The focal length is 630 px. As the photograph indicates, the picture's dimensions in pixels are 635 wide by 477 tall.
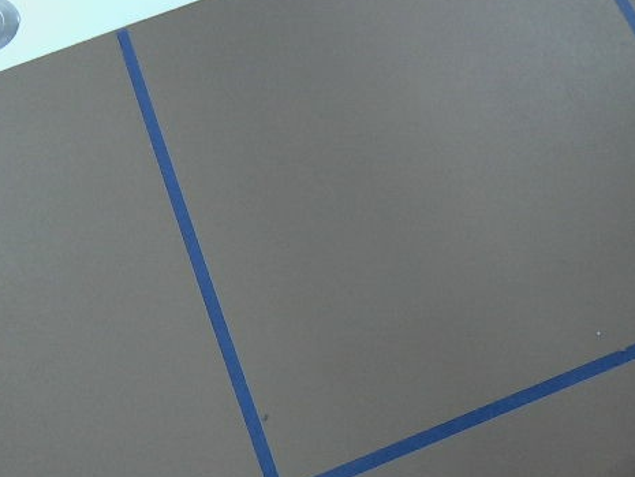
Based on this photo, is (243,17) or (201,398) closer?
(201,398)

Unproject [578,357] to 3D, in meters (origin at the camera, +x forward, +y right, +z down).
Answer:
(0.449, 0.190, 0.087)

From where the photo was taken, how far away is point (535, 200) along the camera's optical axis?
48.6 cm

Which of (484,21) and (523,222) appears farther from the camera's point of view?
(484,21)

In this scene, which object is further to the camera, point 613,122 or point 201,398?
point 613,122

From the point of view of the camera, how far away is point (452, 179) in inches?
19.55

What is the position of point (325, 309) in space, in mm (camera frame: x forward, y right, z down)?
(475, 6, 53)

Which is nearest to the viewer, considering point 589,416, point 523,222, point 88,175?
point 589,416

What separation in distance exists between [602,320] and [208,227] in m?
0.307

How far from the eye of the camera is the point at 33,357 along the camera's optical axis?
0.483 meters

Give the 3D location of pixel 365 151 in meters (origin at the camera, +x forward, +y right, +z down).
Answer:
(0.510, 0.038, -0.070)

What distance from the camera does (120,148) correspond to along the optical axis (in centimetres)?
52.8

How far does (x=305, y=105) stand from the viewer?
52.5 centimetres

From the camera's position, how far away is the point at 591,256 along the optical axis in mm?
470

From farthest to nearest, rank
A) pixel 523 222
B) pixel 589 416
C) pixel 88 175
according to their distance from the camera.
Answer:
1. pixel 88 175
2. pixel 523 222
3. pixel 589 416

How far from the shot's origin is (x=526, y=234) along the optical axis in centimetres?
47.9

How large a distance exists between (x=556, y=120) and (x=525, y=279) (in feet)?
0.442

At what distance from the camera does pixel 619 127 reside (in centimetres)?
49.7

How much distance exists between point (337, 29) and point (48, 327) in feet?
1.092

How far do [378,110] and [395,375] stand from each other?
8.41 inches

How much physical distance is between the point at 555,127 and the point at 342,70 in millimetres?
179

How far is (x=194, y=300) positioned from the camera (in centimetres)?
48.6

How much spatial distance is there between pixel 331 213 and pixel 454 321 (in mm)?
126
